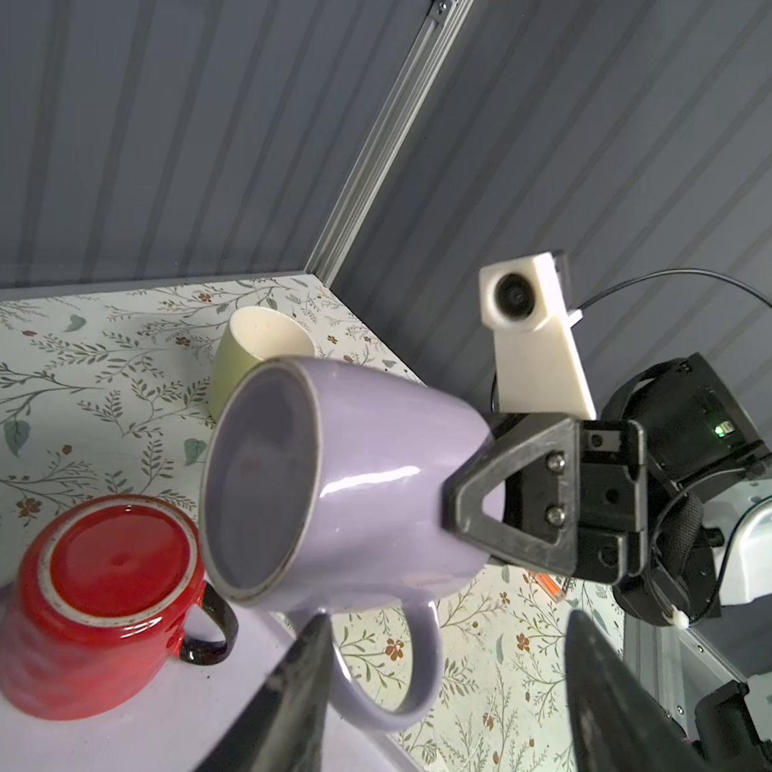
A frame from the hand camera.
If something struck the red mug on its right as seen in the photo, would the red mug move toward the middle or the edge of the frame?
The edge
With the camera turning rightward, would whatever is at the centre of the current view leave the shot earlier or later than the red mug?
Later
